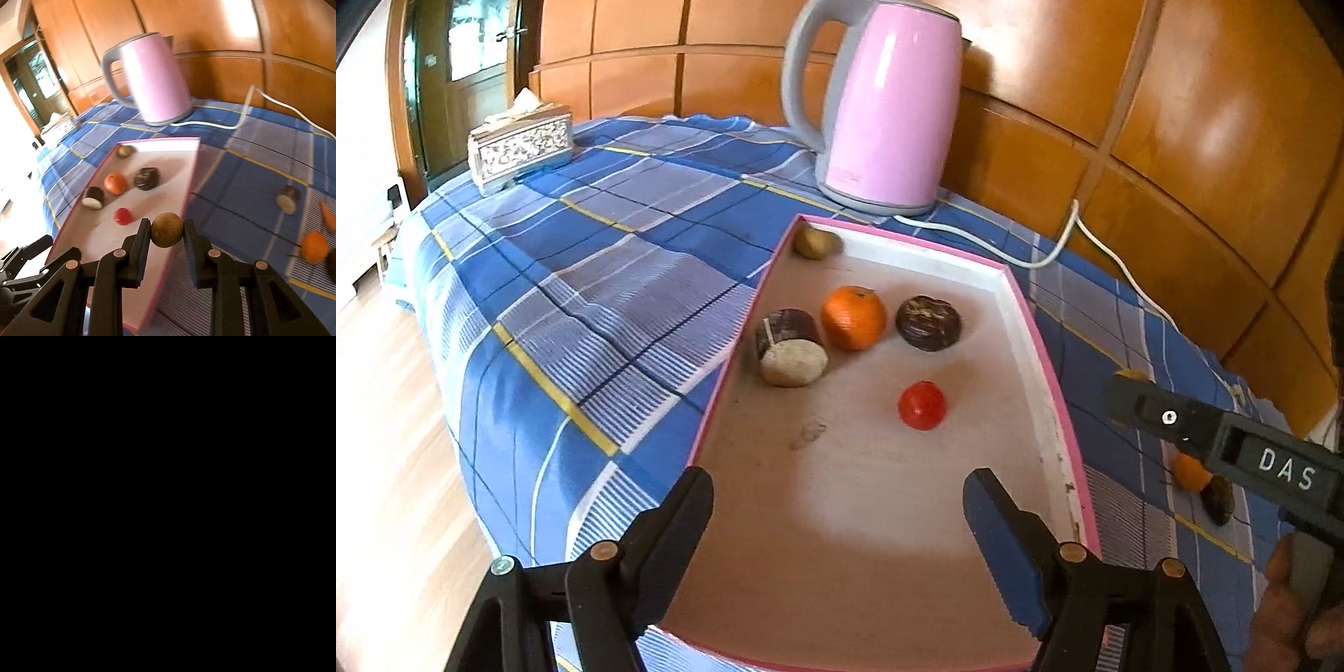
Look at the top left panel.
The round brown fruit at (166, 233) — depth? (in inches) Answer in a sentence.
The camera is 4.1 in from the round brown fruit at (166, 233).
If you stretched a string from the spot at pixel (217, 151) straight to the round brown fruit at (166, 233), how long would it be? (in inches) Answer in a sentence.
They're about 8.3 in apart.
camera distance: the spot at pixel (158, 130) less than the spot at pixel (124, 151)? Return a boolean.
False
